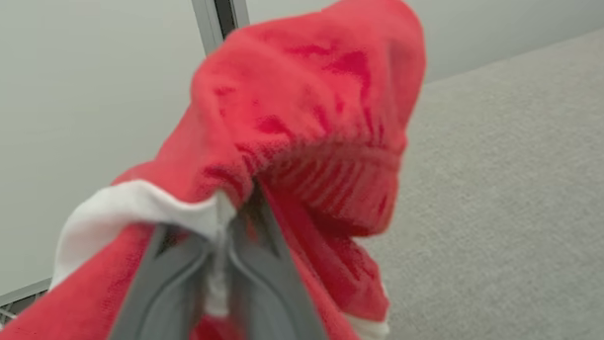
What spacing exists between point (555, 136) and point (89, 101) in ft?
1.853

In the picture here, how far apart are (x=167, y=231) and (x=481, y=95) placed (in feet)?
1.360

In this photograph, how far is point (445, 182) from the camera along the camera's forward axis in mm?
352

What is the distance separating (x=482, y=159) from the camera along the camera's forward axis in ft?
1.198

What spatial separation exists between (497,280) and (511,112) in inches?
7.37

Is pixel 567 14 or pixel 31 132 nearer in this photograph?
pixel 31 132

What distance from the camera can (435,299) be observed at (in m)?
0.273

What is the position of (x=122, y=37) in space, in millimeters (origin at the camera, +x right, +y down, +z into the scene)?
(-249, -186, 635)

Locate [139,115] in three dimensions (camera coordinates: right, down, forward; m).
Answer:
(-0.243, -0.083, 0.696)

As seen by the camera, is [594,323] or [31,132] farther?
[31,132]

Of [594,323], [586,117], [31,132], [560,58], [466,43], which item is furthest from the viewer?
[466,43]

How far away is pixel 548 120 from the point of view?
395mm

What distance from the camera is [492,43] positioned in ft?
2.936

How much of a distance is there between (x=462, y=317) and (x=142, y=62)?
21.87 inches

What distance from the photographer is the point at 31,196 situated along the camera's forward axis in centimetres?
67.8

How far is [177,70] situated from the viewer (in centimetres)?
68.8

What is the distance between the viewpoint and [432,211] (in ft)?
1.083

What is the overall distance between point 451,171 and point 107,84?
497mm

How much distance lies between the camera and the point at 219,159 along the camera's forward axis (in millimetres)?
87

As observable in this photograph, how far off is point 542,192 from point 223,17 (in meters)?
0.509

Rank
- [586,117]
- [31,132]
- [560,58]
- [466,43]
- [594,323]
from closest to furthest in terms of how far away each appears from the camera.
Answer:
1. [594,323]
2. [586,117]
3. [560,58]
4. [31,132]
5. [466,43]

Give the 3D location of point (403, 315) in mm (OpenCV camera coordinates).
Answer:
(53, 78, 272)

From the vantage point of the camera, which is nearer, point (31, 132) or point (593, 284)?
point (593, 284)
